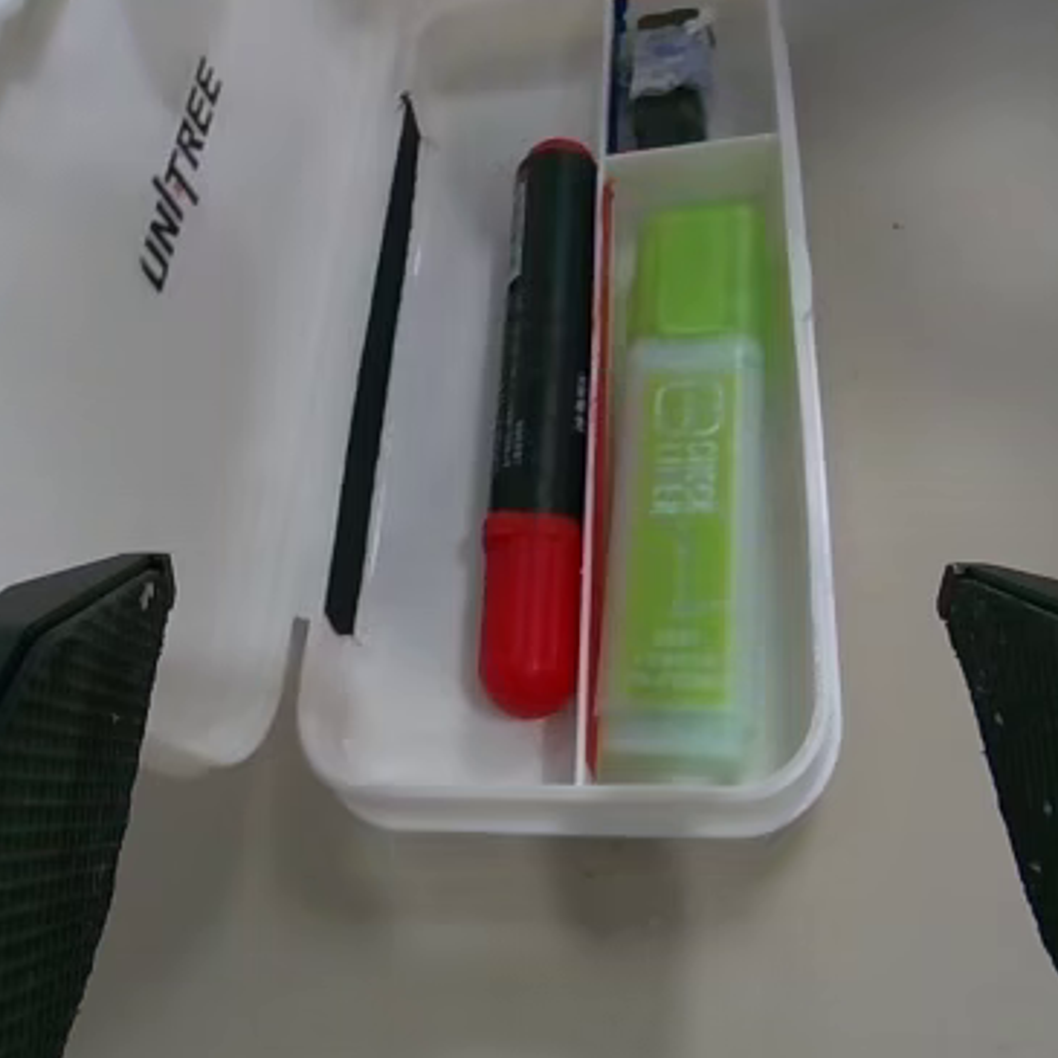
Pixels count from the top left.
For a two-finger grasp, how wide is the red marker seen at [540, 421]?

Looks like 1.7 cm.

